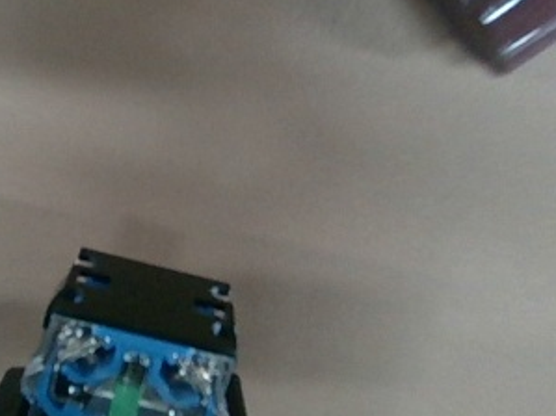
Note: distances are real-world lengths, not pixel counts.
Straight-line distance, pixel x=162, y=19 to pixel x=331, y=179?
approx. 0.056 m
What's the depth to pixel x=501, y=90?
approx. 0.175 m
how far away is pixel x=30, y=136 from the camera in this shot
approx. 0.165 m
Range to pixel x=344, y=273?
approx. 0.189 m
